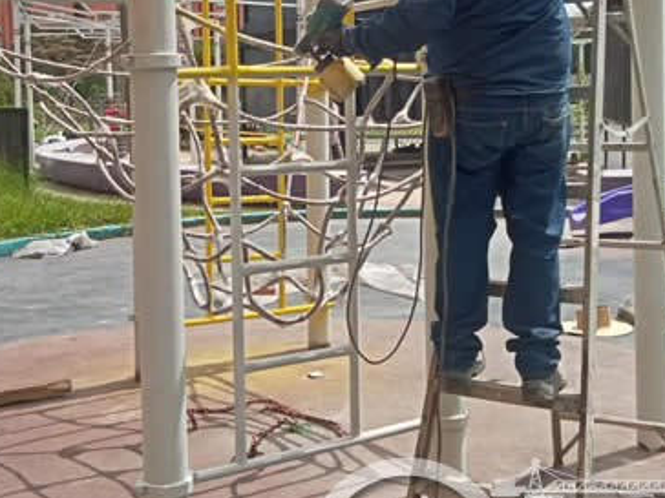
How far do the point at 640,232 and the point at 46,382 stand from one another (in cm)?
304

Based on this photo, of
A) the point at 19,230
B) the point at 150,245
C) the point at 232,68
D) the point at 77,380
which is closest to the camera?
the point at 150,245

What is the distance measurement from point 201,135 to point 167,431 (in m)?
3.09

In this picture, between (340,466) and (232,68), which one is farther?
(340,466)

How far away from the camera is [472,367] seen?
3304mm

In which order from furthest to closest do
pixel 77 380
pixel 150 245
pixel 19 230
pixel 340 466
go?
pixel 19 230 → pixel 77 380 → pixel 340 466 → pixel 150 245

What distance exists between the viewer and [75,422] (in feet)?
15.4

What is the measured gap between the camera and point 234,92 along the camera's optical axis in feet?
10.9

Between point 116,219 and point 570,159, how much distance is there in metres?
9.17

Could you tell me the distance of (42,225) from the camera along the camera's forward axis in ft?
36.7

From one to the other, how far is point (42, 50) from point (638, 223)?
35.9m

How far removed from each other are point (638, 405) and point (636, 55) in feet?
4.78

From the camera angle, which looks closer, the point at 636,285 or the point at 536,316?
the point at 536,316

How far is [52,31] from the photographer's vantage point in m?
20.1

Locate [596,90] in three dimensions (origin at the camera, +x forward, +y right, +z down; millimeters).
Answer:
(3133, 802, -488)

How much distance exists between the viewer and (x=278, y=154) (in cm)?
636

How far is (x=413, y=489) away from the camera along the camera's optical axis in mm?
3340

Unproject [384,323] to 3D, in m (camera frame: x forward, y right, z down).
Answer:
(6.77, 0.33, 0.48)

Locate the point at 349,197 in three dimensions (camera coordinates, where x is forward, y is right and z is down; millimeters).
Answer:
(3777, 62, -192)

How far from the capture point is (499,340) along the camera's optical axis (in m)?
6.49

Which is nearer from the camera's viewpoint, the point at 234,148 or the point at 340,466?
the point at 234,148

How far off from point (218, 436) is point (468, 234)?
1699 millimetres

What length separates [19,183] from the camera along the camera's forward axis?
13.8 metres
